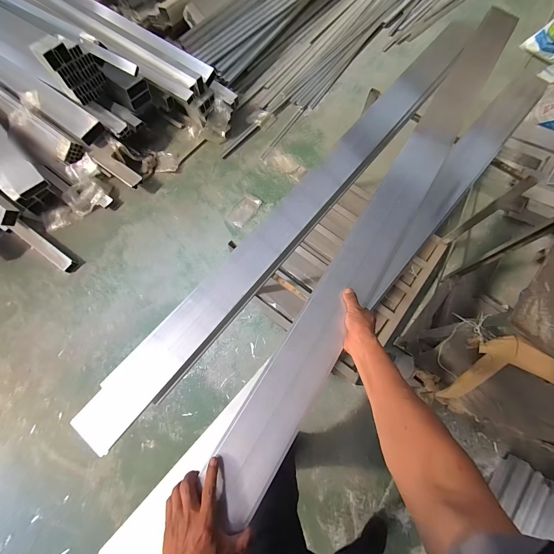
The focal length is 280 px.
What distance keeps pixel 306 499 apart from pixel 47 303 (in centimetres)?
156.8

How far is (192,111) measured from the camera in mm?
1564

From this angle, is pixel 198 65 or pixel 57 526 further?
pixel 198 65

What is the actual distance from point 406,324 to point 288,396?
1.08 meters

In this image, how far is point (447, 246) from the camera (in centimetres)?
144.5

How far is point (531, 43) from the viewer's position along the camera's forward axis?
5.902ft

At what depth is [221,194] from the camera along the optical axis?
5.382ft

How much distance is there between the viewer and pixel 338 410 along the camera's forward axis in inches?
52.18

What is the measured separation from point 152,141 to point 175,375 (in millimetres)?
1466

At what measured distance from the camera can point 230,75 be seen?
69.27 inches

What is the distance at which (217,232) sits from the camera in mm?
1580

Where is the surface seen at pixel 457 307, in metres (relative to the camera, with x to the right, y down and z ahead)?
(0.855, 0.143, 1.324)

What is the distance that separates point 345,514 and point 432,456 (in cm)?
119.2

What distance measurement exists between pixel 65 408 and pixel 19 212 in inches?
40.40

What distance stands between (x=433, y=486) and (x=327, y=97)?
205.9 cm

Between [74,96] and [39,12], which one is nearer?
[74,96]

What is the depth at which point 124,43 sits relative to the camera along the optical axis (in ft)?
5.24

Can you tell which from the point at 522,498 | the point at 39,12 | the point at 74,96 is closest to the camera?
the point at 522,498

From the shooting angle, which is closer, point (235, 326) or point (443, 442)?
point (443, 442)

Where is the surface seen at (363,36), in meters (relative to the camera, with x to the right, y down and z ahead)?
(0.597, -1.660, 1.931)

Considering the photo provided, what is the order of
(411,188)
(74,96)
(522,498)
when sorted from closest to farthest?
1. (411,188)
2. (522,498)
3. (74,96)

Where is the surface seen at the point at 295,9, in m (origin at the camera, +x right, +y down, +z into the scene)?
(0.138, -1.950, 2.038)

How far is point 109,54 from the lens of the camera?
1424 mm
